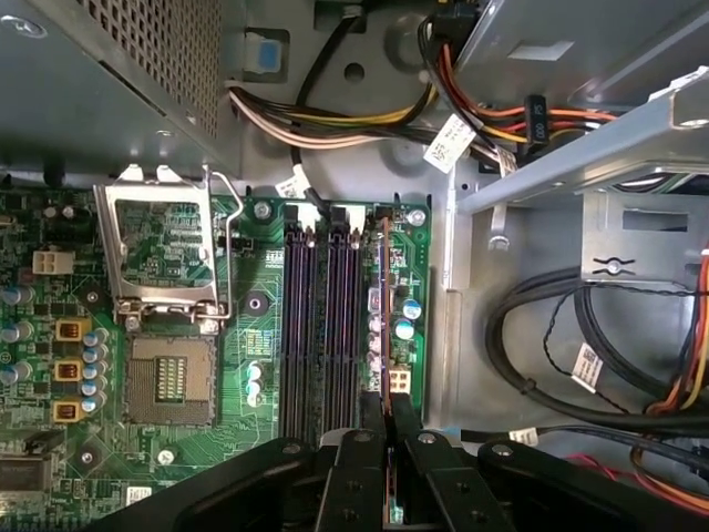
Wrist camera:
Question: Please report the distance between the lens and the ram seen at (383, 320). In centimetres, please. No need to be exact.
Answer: Roughly 20 cm

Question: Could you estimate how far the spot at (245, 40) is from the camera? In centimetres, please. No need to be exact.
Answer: Roughly 21 cm

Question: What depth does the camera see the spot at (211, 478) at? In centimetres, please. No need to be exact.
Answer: Roughly 9 cm

